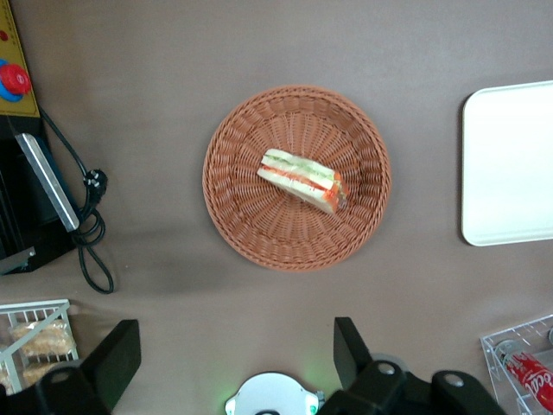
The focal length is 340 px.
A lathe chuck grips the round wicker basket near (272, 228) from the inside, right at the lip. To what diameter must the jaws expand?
around 27.4 centimetres
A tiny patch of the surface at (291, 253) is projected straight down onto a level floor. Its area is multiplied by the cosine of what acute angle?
around 56 deg
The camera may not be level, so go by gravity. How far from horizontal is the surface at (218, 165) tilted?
around 59 deg
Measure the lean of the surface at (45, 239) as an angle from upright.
around 1 deg
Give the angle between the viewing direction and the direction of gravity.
around 13 deg
